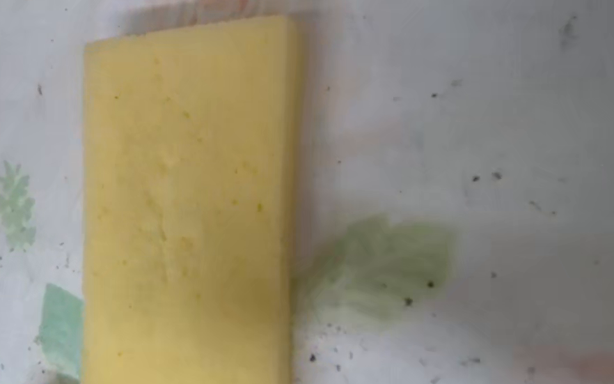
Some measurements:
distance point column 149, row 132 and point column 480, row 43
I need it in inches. Roughly 3.8 in in a straight line.
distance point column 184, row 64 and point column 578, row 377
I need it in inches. Roughly 5.2 in in a straight line.
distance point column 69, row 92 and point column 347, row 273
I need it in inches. Roughly 4.8 in in a straight line.
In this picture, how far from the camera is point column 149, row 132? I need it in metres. Around 0.141 m.
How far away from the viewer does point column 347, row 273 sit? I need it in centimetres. The camera is 14.6 cm from point column 347, row 273.
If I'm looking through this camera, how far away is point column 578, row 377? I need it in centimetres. Approximately 13.3 cm.
